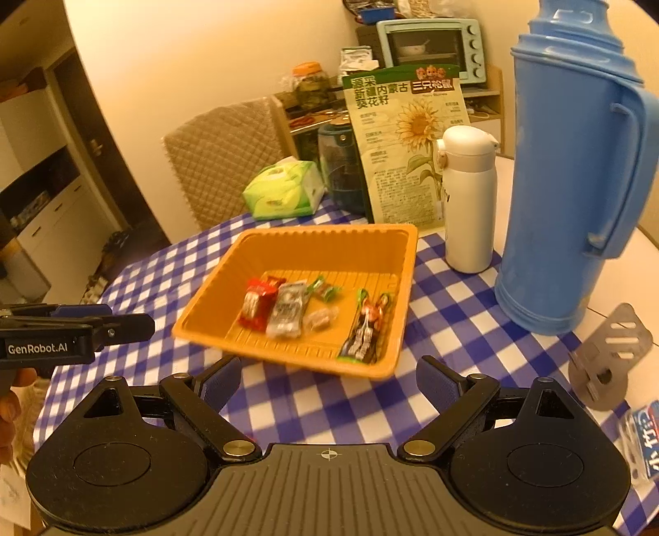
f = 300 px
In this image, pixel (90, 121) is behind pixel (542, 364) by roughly 174 centimeters.
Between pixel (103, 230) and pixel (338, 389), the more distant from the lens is pixel (103, 230).
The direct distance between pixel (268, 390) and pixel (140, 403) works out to 27 centimeters.
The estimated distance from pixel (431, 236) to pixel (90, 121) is 330 centimeters.
